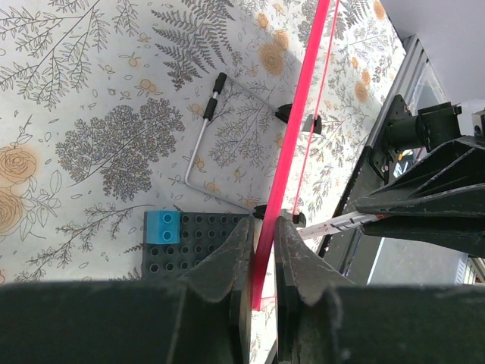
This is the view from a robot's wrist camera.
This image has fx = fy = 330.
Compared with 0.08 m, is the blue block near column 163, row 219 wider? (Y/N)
N
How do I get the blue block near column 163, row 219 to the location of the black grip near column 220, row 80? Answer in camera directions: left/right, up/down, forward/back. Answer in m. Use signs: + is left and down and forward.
-0.042, -0.163, +0.086
